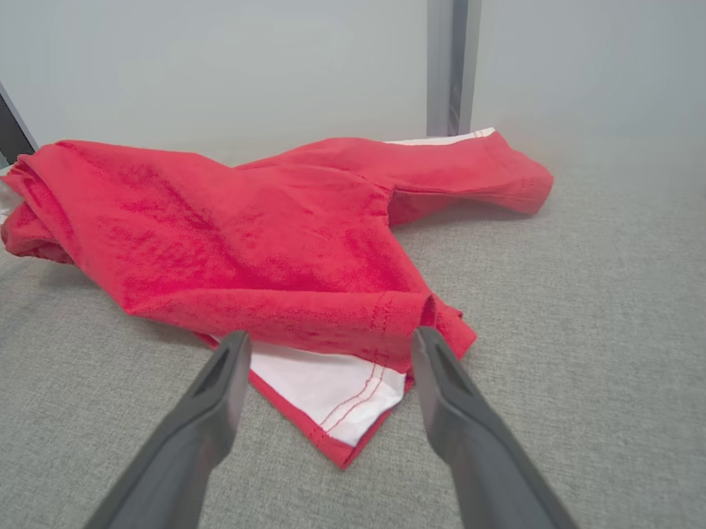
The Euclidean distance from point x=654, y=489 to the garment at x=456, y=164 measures 213 mm.
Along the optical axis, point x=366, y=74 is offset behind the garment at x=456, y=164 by 384 mm.
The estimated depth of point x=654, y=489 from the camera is 129 mm.
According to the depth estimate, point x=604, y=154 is 335 mm from the camera.
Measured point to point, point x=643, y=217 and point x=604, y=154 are 107 mm apart.
